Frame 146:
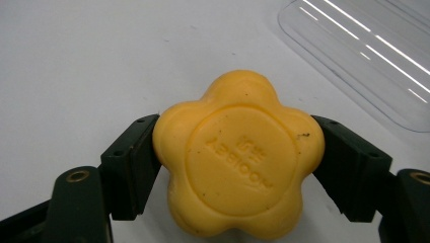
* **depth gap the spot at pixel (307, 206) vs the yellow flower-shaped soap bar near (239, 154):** 4.2 cm
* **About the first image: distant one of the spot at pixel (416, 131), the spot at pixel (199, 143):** the spot at pixel (416, 131)
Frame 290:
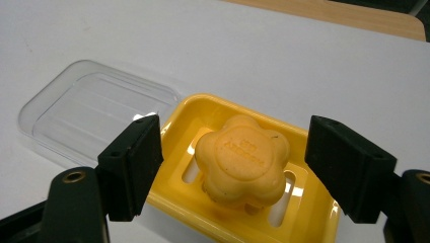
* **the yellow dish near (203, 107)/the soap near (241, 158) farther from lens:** the yellow dish
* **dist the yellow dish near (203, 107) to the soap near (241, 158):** 6.2 cm
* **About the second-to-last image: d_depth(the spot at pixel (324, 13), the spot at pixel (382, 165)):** 10.3 cm
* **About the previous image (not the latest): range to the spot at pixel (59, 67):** 13.8 cm
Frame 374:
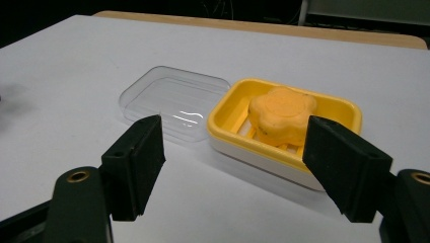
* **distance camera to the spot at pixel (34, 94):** 33.7 cm
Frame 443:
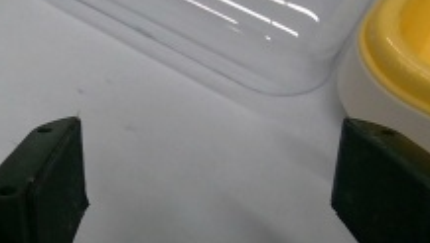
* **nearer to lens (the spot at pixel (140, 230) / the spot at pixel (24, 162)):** the spot at pixel (24, 162)
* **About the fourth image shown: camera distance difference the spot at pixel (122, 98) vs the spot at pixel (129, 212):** 2.2 cm
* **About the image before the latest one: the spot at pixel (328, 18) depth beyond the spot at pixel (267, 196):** 122.6 cm
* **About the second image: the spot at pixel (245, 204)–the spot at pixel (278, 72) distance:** 15.1 cm
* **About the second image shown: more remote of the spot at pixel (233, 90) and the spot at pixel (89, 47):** the spot at pixel (89, 47)
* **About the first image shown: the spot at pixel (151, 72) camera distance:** 14.0 cm
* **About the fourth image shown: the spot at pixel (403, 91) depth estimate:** 11.5 cm
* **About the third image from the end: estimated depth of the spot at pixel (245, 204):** 15.3 cm
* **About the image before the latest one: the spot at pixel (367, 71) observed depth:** 30.2 cm
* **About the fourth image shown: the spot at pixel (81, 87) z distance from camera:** 14.3 cm
